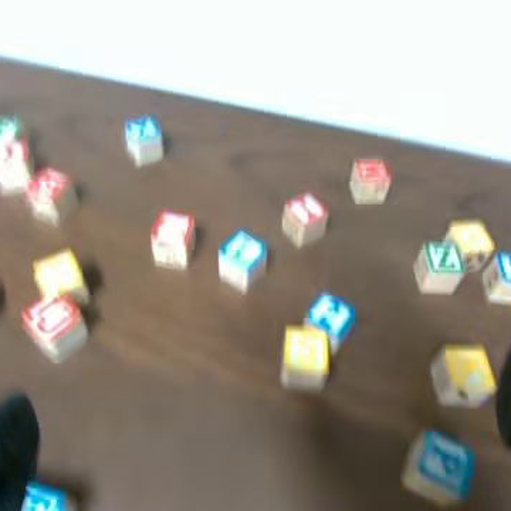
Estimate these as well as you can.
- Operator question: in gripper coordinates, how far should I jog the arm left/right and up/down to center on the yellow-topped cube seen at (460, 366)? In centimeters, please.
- 14.1 centimeters right, 13.7 centimeters down
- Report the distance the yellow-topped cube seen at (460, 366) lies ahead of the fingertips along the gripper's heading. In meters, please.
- 0.192 meters
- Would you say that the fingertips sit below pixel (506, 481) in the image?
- no
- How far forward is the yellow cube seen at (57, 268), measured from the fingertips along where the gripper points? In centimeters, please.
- 24.5 centimeters
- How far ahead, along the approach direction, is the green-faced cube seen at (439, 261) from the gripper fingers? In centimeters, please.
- 27.7 centimeters
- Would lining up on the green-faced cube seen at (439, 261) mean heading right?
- yes
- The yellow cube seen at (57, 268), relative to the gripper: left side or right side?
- left
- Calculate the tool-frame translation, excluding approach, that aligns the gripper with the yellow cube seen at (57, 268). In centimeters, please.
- 15.8 centimeters left, 8.7 centimeters down
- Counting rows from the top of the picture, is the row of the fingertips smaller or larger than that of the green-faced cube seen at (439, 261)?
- larger
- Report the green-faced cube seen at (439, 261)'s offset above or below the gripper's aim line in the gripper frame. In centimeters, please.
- 9.5 centimeters down
